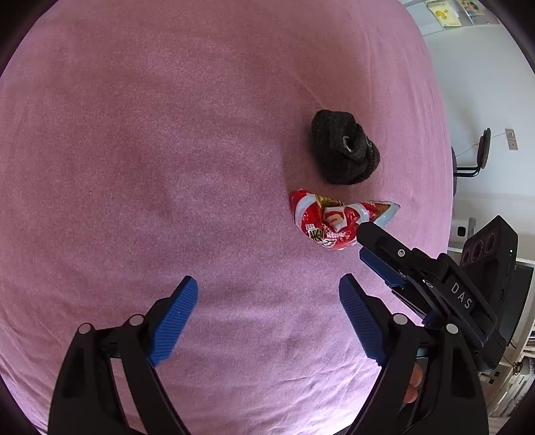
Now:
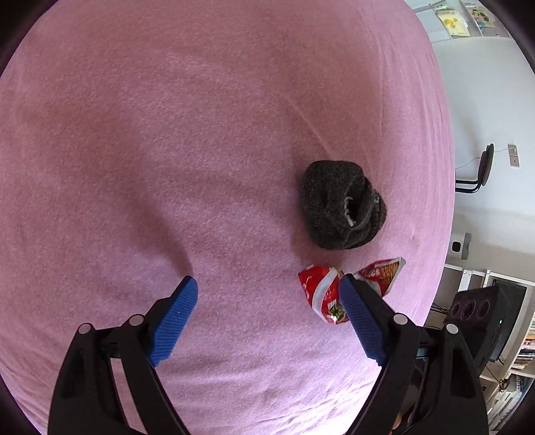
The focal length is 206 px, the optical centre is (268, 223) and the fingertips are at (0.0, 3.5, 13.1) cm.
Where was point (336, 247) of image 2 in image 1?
[341, 178]
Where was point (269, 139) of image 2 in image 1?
[283, 101]
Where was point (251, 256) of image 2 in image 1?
[275, 184]
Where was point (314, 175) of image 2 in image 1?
[318, 120]
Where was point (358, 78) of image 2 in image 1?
[349, 63]
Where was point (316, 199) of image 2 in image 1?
[321, 137]
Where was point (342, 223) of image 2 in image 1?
[342, 150]
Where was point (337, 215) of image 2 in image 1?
[338, 144]
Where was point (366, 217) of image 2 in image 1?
[361, 149]
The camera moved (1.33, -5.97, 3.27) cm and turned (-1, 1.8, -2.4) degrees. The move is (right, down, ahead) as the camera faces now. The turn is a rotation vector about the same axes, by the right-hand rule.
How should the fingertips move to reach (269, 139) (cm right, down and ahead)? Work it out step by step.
Same point in image 1: (283, 101)
Lens distortion: too large to triangulate
Estimated depth ≈ 13.7 cm
Right of the camera ≈ 0.1 cm
Down from the camera ≈ -5.9 cm
From the fingertips = (right, down, depth) - fingertips = (0.1, -5.9, 13.7) - (0.0, 3.5, 13.1) = (0.1, -9.4, 0.6) cm
Between the fingers? no
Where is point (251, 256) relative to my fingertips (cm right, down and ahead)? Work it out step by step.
Same point in image 1: (275, 184)
Lens distortion: small
With the camera's turn undone = (275, 184) rotated by (1, -1.8, 2.4) degrees = (270, 180)
Disparity in y = 180 - 256 = -76 px
Pixels from centre = 180 - 223 = -43 px
Depth = (focal length × move down - pixels from centre × move ahead) / disparity = (206 × (-5.97) - (-43) × 3.27) / (-76) = (-1229.82 - (-140.61)) / (-76) = -1089.21 / (-76) = 14.3 cm
Right of the camera = (x - centre x) × depth / focal length = (251 - 268) × 14.3 / 206 = -1.2 cm
Down from the camera = (y - centre y) × depth / focal length = (256 - 223) × 14.3 / 206 = 2.3 cm
From the fingertips = (right, down, depth) - fingertips = (-1.2, 2.3, 14.3) - (0.0, 3.5, 13.1) = (-1.2, -1.2, 1.2) cm
Between the fingers? no
